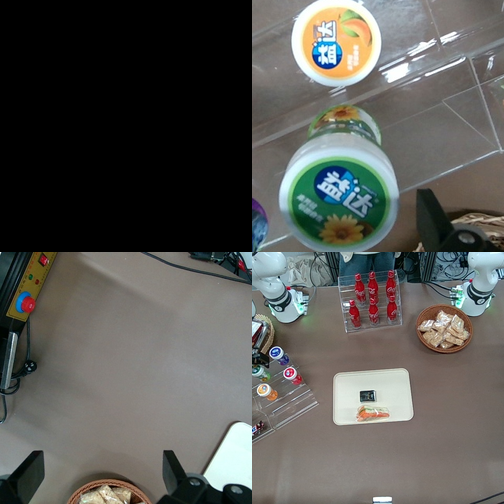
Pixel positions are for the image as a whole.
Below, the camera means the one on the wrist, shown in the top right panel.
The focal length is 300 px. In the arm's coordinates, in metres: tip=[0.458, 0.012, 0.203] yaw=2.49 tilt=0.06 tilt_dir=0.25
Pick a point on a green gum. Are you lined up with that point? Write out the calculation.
Green gum: at (338, 193)
Spot straight below the gripper: (331, 192)
Offset right in the image ≈ 0.006 m
Offset up in the image ≈ 0.009 m
Image right, in the arm's axes = (cos(yaw), sin(yaw)) = (cos(2.49), sin(2.49)) = (-0.795, 0.606)
Image up, in the arm's axes = (-sin(yaw), cos(yaw)) = (-0.606, -0.795)
Move = offset right × image right + offset up × image up = 0.006 × (-0.795, 0.606) + 0.009 × (-0.606, -0.795) = (-0.010, -0.004) m
Target = tip + move = (0.458, 0.012) + (-0.010, -0.004) = (0.448, 0.008) m
Length of the move = √((-0.010)² + (-0.004)²) = 0.011 m
Lined up (within 0.02 m)? 0.011 < 0.02, so yes
